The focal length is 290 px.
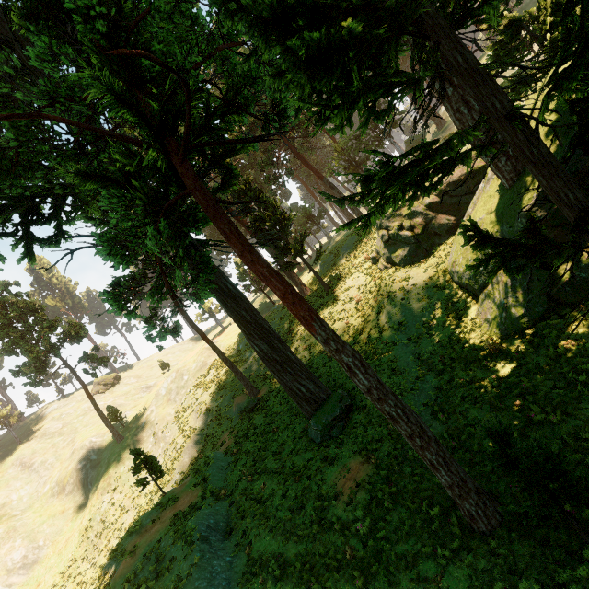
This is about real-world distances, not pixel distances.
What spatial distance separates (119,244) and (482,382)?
48.0ft

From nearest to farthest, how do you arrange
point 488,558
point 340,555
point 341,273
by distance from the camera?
point 488,558 < point 340,555 < point 341,273

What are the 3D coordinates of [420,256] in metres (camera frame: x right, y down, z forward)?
(8.93, -2.72, 20.94)

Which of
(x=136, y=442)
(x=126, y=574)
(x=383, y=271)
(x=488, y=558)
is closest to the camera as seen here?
(x=488, y=558)

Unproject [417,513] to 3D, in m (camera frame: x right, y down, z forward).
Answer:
(4.00, 7.11, 9.58)

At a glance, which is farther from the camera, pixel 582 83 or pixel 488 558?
pixel 488 558

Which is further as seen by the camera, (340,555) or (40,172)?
(40,172)

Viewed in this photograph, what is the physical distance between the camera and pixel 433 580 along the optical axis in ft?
26.1

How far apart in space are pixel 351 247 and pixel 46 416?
207 feet

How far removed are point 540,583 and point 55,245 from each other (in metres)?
24.6

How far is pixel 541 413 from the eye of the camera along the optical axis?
9.40m

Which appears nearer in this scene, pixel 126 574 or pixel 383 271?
pixel 126 574

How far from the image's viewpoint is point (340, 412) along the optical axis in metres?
15.3

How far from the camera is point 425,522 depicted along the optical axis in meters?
9.13

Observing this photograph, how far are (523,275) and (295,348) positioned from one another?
17702 millimetres

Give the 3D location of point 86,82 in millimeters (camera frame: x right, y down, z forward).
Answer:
(-4490, -4569, 6344)

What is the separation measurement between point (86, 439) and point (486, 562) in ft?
155

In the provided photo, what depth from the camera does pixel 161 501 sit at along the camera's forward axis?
18.7m

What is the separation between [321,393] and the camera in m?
16.4

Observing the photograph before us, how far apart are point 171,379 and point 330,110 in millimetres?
41208

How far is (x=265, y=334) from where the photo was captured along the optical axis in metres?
16.3

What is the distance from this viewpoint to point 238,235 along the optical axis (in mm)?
8922

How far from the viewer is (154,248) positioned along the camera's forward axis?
827 cm
